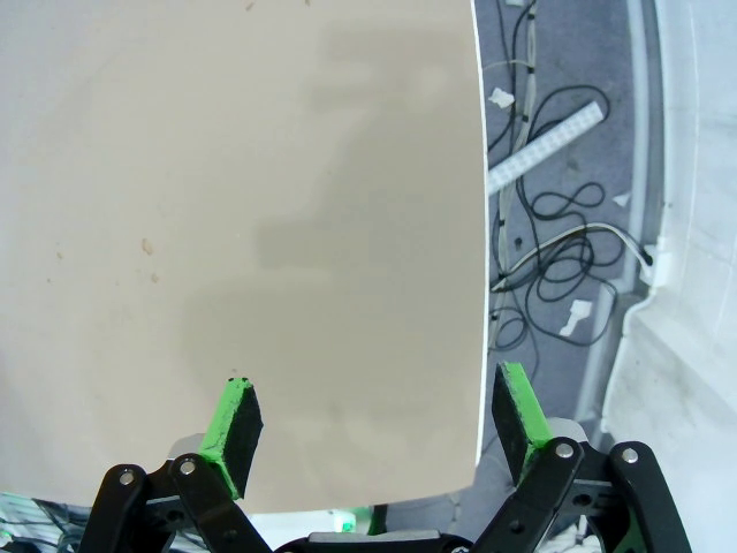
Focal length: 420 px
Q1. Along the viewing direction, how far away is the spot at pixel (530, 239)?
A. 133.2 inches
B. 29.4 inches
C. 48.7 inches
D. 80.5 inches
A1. C

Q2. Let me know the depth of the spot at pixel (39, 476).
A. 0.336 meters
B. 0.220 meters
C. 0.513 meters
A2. A

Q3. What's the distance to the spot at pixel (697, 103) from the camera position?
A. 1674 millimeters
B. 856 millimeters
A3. B

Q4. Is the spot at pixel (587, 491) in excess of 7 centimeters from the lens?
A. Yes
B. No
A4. A

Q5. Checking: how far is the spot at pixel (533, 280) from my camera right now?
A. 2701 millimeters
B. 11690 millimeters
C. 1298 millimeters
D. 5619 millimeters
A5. C

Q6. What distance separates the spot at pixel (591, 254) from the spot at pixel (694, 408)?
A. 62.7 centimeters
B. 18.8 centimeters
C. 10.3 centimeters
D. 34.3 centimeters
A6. A

